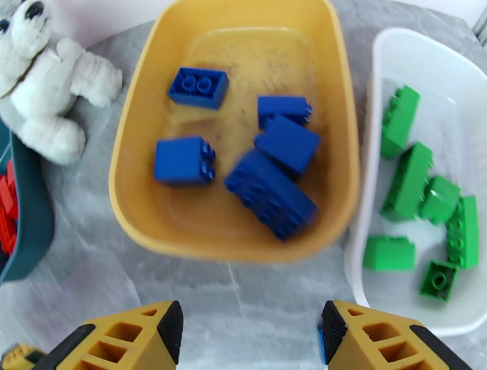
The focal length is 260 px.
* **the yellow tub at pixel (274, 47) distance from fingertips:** 24.4 cm
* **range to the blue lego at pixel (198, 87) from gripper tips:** 19.1 cm
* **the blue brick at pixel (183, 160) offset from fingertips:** 5.2 cm to the left / 1.6 cm up / 11.8 cm forward
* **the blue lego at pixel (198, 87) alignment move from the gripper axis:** 4.8 cm to the left / 6.5 cm up
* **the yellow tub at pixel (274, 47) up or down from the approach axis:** up
